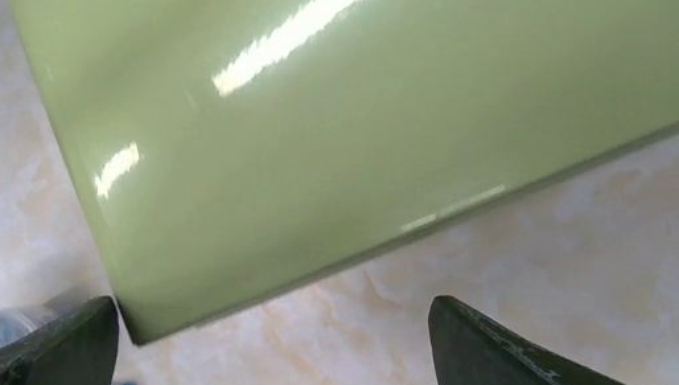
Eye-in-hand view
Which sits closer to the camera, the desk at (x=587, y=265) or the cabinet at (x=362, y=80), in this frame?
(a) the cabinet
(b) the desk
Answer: (a)
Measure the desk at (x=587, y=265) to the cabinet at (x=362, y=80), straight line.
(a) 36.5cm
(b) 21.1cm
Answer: (b)
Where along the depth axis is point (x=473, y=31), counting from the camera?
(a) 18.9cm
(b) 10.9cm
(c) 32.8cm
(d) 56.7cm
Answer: (b)
